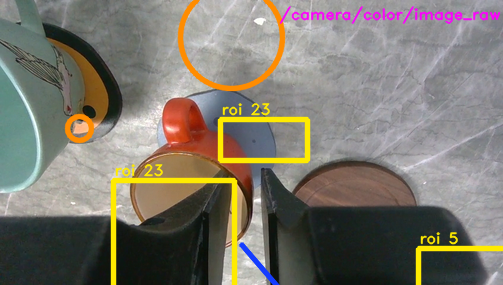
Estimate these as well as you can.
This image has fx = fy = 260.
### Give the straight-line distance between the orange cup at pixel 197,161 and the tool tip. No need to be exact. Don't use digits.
three centimetres

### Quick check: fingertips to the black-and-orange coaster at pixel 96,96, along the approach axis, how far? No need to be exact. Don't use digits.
five centimetres

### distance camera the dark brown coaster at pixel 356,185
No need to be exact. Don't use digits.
seventeen centimetres

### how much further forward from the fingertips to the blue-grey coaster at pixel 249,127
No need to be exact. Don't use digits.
three centimetres

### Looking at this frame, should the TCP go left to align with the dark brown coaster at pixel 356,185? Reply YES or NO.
NO

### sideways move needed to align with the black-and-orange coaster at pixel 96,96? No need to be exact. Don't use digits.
ten centimetres left

